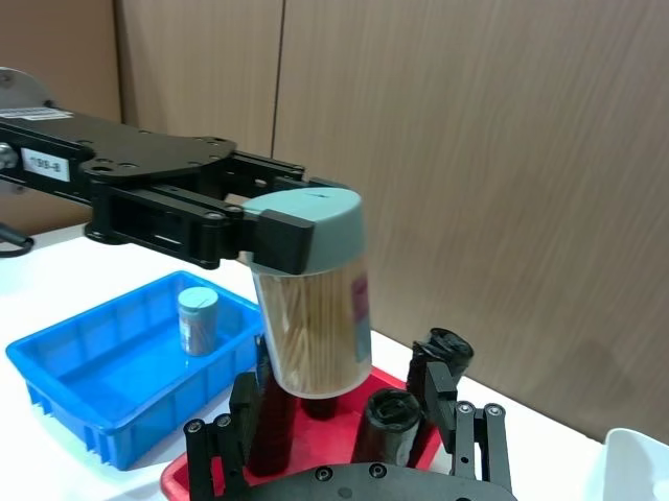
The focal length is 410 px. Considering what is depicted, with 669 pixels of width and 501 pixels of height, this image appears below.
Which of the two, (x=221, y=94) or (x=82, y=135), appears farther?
(x=221, y=94)

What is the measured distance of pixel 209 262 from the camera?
133 mm

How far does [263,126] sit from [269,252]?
0.578 m

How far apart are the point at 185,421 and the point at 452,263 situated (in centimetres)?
38.8

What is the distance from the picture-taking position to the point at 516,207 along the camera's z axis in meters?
0.499

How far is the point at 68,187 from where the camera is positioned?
163 mm

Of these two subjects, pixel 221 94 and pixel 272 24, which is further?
pixel 221 94

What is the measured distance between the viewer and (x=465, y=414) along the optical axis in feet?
0.438

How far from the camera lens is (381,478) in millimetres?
109

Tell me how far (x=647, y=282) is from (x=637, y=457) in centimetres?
18.2

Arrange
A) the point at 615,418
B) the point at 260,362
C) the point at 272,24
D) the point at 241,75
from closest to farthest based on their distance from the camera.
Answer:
the point at 260,362
the point at 615,418
the point at 272,24
the point at 241,75

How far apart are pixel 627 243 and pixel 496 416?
418 mm

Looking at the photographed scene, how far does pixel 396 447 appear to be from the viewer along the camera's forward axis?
0.979 feet

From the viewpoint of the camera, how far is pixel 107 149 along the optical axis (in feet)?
0.510

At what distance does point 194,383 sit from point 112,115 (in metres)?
0.650

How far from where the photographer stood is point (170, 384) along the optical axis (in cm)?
41.6

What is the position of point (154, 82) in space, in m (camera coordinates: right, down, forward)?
(-0.340, -0.322, 0.780)

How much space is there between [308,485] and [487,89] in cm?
48.5

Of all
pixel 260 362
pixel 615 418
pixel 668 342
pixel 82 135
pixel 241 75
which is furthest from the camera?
pixel 241 75

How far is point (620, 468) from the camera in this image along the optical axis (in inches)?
15.76

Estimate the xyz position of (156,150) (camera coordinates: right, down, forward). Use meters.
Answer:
(-0.072, -0.041, 0.167)

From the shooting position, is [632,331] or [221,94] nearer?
[632,331]

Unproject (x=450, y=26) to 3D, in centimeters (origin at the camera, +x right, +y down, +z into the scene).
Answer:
(13.8, -26.4, 47.9)
